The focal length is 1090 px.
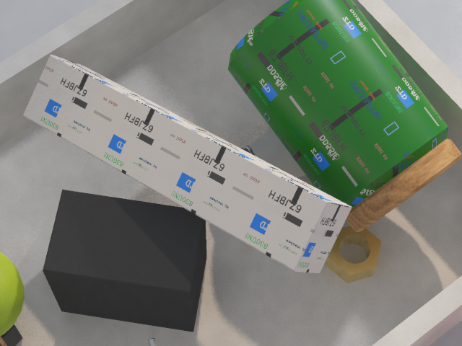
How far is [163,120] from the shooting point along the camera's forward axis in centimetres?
63.1

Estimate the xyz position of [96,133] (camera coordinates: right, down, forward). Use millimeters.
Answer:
(-81, -24, 651)

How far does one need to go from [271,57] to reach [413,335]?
0.600ft

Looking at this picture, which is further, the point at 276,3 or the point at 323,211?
the point at 276,3

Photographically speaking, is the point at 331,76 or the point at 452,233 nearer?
the point at 331,76

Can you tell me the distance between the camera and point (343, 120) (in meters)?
0.64

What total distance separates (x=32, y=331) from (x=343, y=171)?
0.23 m

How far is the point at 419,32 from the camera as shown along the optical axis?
2.614 feet

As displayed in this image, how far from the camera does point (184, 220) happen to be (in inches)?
25.30

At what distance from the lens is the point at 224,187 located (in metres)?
0.61

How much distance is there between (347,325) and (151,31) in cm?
24.7

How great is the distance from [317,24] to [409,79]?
68 millimetres

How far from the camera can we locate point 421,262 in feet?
2.37

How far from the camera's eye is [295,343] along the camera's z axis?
0.70 meters

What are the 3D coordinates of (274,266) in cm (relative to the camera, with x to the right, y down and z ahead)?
(2.9, 6.2, 71.9)

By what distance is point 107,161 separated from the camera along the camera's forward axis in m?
0.65

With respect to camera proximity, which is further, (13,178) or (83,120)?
(13,178)
